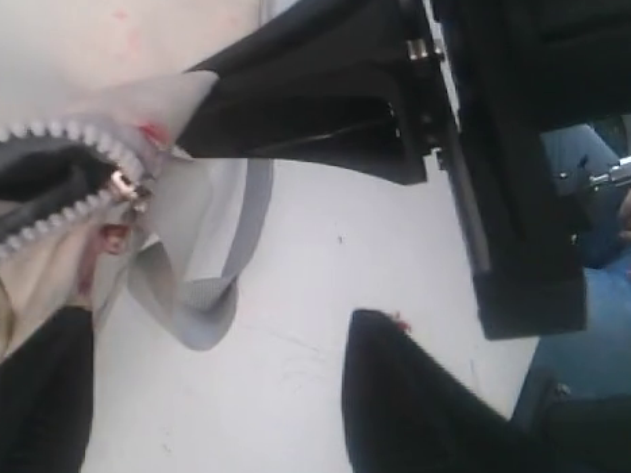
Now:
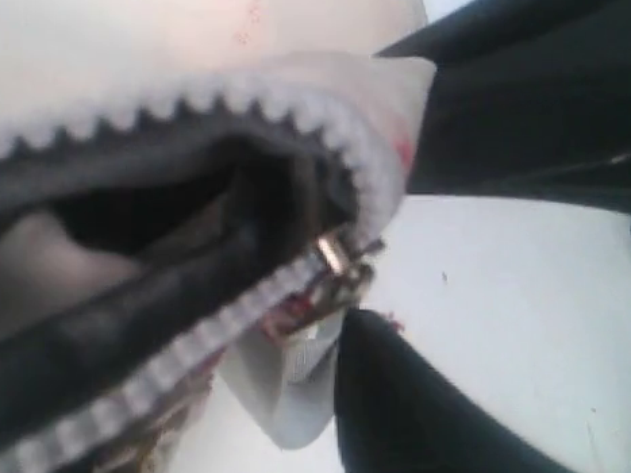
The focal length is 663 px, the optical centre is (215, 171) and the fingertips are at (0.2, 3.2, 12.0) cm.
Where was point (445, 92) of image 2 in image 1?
[225, 90]
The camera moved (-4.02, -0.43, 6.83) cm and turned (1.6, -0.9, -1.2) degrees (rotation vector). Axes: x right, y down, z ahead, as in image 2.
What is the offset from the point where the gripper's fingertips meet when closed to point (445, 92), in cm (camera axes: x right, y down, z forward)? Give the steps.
In image 1: (225, 90)
Lens distortion: small
With the camera's turn undone = (225, 90) rotated by (-1.6, 0.9, 1.2) degrees = (237, 109)
Disparity in x = 237 − 445 = -208 px
Pixels from centre = 237 − 215 = 22 px
Depth = (focal length × move right − pixels from centre × move ahead) / disparity = (663 × (-4.02) − 22 × 6.83) / (-208) = (-2665.26 − 150.26) / (-208) = -2815.52 / (-208) = 13.5 cm
Right of the camera = (x − centre x) × depth / focal length = (445 − 215) × 13.5 / 663 = 4.7 cm
Down from the camera = (y − centre y) × depth / focal length = (92 − 171) × 13.5 / 663 = -1.6 cm
From the fingertips = (right, down, depth) − fingertips = (4.7, -1.6, 13.5) − (0.2, 3.2, 12.0) = (4.5, -4.8, 1.5) cm
Between the fingers? no
